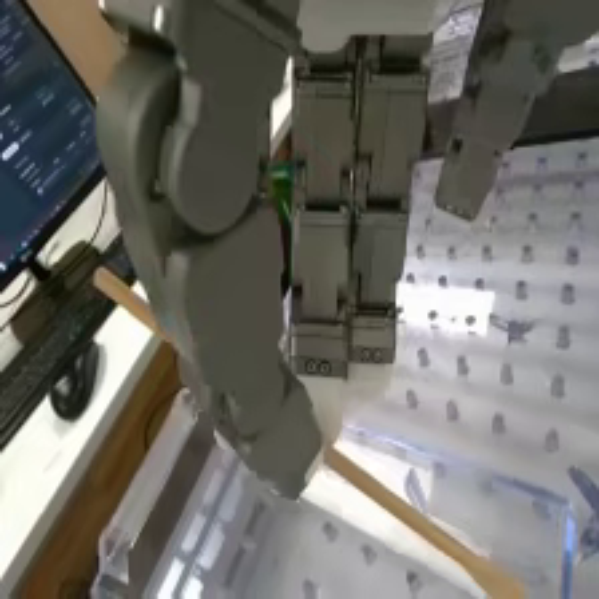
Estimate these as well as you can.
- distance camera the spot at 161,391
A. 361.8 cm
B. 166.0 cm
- B
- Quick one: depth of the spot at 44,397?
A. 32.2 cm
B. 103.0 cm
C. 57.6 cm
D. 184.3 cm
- C
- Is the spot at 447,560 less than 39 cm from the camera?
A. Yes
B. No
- A
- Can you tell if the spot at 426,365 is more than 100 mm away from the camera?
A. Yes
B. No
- A
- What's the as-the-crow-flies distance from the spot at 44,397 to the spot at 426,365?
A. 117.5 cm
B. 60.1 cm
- B
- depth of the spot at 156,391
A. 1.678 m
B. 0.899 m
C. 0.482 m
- A
